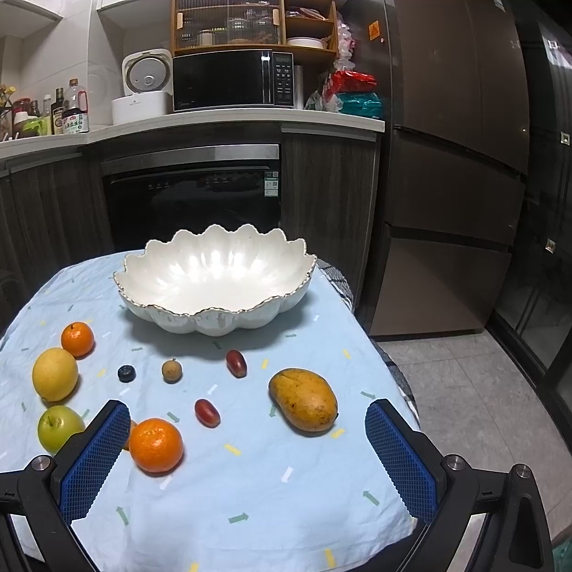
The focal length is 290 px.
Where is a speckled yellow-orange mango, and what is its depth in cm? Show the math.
Pixel: (303, 395)
Edge pixels: (282, 413), (328, 384)
Apparent span = sqrt((328 - 282)^2 + (413 - 384)^2) = 54 px
True span: about 4.7 cm
Distance from the camera = focal length * true span / apparent span = 290 * 4.7 / 54 = 25.2 cm
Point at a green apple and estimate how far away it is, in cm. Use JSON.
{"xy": [59, 423], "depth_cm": 19.1}
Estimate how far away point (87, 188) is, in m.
0.77
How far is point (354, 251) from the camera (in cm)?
96.8
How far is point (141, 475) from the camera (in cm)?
19.7
